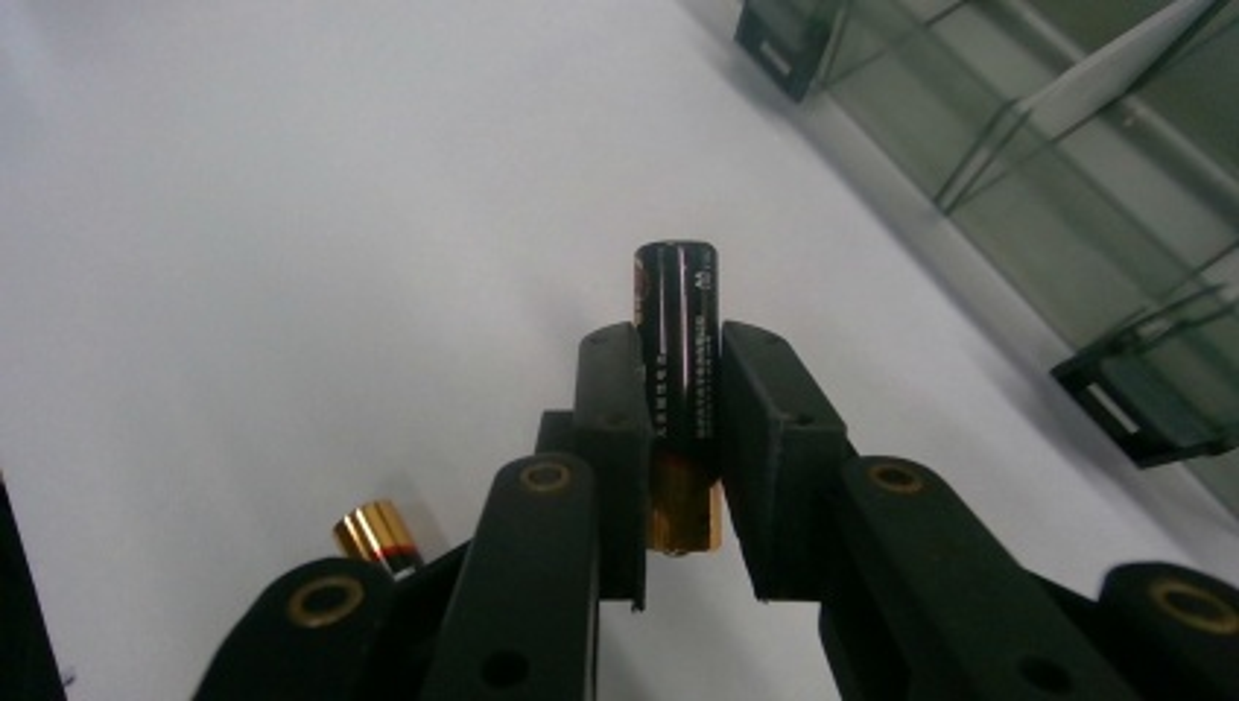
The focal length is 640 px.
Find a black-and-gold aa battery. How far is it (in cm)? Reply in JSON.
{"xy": [676, 264], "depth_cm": 9.5}
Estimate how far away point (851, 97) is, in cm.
16.5
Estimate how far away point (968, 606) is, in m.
0.05
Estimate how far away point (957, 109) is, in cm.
13.5
